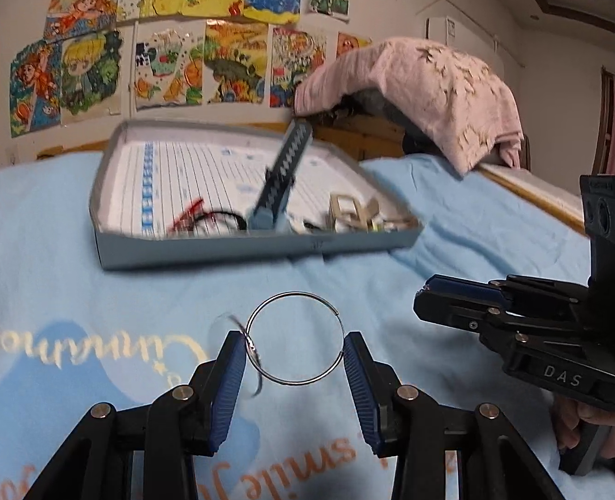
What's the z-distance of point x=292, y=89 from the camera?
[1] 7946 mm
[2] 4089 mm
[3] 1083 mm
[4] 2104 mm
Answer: 3
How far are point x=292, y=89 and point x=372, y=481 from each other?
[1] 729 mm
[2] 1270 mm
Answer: 2
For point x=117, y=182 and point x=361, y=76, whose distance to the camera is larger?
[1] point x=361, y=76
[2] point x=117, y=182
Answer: 1
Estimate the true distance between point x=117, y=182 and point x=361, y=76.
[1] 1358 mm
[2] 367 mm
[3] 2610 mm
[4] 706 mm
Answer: 4
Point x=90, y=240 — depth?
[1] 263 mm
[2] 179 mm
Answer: 2
